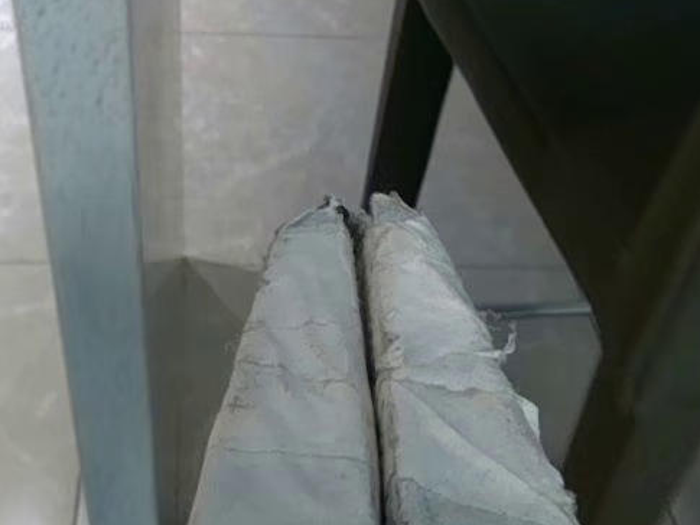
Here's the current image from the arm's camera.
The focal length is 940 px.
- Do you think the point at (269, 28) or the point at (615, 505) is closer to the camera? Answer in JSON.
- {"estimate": "point at (615, 505)"}
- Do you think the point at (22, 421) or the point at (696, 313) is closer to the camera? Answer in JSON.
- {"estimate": "point at (696, 313)"}
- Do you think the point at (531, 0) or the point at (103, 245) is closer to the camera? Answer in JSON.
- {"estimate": "point at (103, 245)"}
